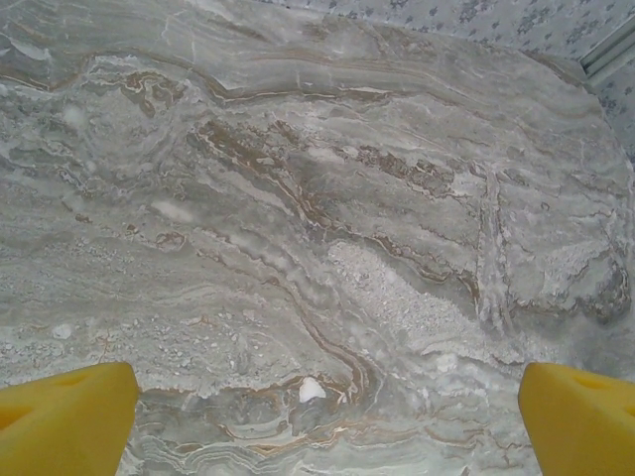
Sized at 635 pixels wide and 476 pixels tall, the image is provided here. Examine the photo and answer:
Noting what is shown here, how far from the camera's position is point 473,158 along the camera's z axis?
18.50 inches

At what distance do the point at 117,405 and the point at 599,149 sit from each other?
699 mm

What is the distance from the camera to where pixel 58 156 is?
0.977ft

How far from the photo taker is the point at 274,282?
324 mm

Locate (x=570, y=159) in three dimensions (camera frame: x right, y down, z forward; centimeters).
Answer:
(34.8, -11.2, 54.2)

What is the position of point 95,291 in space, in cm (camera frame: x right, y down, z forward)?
(-16.1, 3.7, 27.4)

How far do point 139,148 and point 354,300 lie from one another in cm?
22.5

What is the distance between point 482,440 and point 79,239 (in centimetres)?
36.9

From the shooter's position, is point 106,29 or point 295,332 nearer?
point 295,332

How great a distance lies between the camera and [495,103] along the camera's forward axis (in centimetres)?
52.6

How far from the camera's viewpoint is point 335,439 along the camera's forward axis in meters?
0.296

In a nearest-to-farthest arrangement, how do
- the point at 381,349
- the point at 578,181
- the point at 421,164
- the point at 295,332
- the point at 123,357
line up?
1. the point at 123,357
2. the point at 295,332
3. the point at 381,349
4. the point at 421,164
5. the point at 578,181

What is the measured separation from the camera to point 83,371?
0.080m

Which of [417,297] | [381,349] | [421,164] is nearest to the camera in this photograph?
[381,349]

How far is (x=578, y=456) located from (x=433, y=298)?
306mm

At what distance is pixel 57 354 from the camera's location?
25.2cm

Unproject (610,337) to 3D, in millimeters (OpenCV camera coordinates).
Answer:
(332, 114, 443)

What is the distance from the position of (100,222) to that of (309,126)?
0.212 metres

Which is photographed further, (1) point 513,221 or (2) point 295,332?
(1) point 513,221

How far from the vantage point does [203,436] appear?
26.6 cm

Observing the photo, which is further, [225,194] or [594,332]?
[594,332]

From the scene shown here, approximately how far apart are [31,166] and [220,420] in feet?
0.770

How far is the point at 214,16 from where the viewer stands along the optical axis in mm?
405
